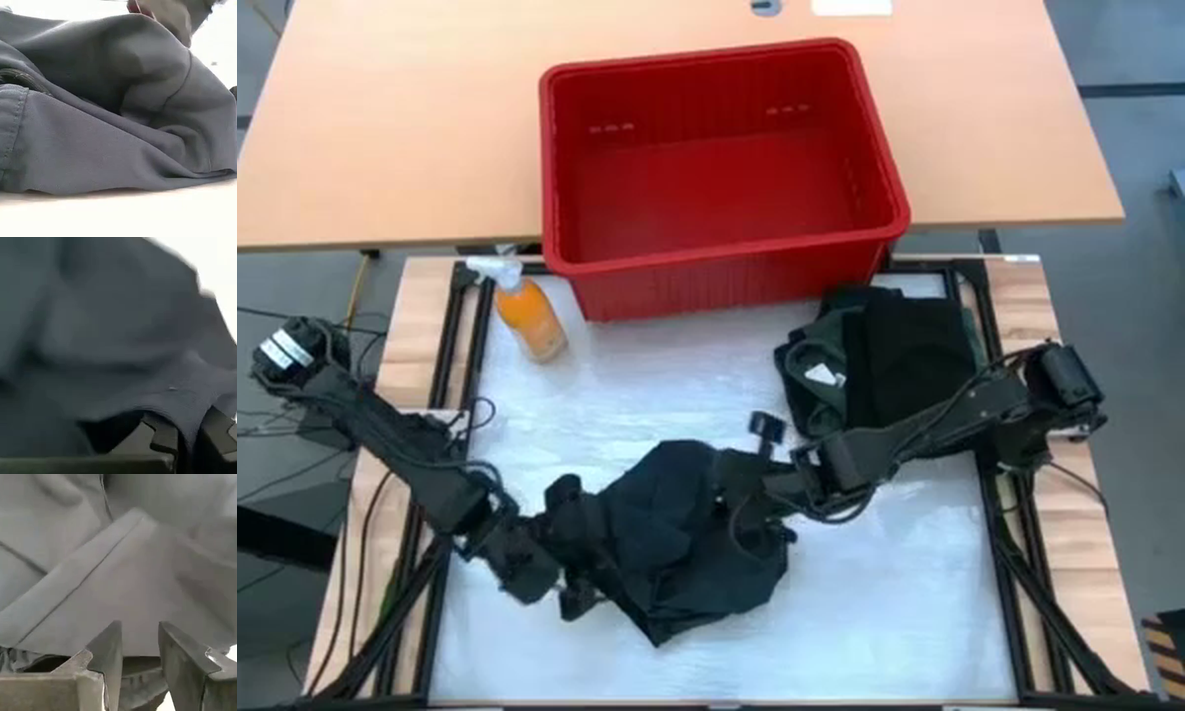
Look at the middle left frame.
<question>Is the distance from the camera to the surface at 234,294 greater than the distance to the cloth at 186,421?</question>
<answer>Yes</answer>
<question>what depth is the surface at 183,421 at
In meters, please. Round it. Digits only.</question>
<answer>0.07</answer>
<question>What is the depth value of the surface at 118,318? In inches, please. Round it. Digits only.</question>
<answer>8</answer>
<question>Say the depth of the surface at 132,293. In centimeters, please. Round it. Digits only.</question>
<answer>21</answer>
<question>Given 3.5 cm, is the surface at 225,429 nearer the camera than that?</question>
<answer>No</answer>
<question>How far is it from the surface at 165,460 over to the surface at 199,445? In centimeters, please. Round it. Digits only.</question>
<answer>4</answer>
